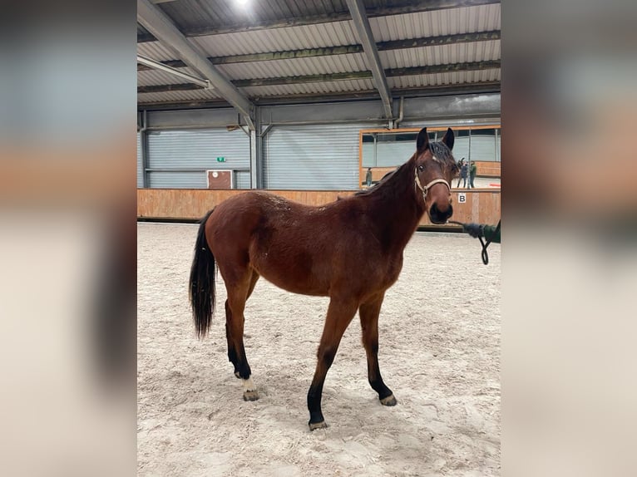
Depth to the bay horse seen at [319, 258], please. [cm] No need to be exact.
272 cm.
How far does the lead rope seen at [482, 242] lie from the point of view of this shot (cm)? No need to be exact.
240 cm.
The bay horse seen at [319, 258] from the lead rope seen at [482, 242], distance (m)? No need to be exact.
0.95 m.
